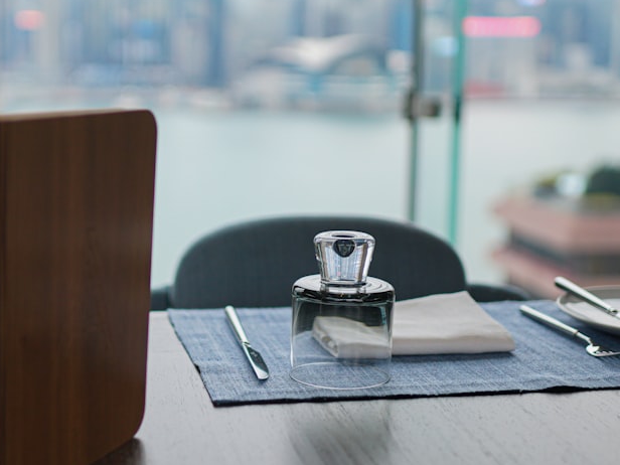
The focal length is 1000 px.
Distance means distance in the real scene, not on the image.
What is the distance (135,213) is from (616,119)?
3.37 metres

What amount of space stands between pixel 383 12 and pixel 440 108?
76 cm

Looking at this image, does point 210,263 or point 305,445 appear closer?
point 305,445

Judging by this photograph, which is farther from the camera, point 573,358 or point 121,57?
point 121,57

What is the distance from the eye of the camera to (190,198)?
3589mm

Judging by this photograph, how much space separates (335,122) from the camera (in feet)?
12.0

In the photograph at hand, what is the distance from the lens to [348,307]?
3.29 feet

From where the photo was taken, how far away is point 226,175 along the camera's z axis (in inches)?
145

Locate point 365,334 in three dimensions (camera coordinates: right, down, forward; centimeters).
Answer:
(6, 10, 102)

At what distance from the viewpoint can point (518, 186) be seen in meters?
4.09

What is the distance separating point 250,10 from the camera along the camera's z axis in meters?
3.58

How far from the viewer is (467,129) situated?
3683 millimetres

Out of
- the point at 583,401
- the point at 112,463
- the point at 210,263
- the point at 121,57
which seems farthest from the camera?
the point at 121,57

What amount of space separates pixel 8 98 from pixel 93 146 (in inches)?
105

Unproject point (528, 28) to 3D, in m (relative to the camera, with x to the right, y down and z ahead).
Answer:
(0.82, -0.76, 3.80)

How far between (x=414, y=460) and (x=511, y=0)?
3.11 metres

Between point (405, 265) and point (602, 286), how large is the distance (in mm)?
376

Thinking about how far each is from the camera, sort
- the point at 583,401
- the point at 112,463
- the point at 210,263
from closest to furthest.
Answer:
the point at 112,463 → the point at 583,401 → the point at 210,263

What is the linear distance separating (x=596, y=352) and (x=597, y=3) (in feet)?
9.71

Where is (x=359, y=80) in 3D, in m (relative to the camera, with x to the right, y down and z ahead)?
(0.18, -0.55, 3.61)

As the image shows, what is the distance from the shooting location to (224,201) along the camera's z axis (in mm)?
3678

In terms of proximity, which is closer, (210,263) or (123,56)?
(210,263)

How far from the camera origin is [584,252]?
4.16 metres
